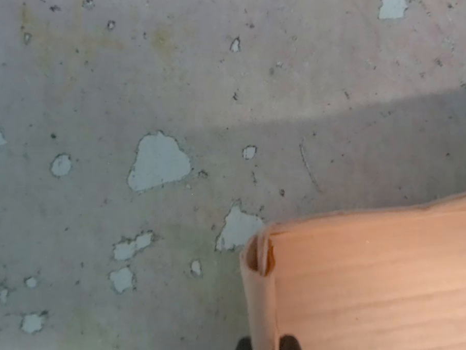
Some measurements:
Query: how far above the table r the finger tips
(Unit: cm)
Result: I'd estimate 2.5 centimetres.
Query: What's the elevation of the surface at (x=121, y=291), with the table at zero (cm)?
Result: It's 0.0 centimetres up.
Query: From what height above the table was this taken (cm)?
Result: The camera is at 12.2 centimetres.
